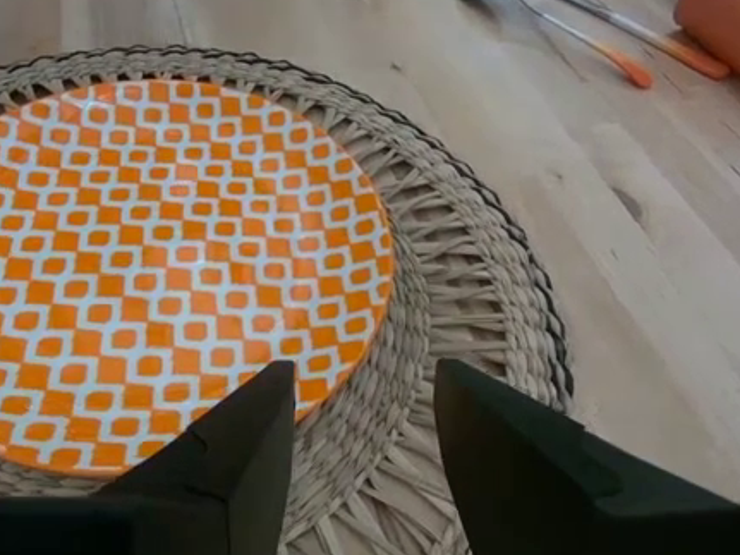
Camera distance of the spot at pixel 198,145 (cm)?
about 28.3 cm

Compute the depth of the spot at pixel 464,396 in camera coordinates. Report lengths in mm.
about 90 mm

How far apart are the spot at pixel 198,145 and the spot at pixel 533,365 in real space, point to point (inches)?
about 7.8 in

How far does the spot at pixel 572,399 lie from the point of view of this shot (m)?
about 0.256 m

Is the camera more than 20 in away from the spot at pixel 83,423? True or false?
false

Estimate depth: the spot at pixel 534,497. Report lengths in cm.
about 7.0 cm

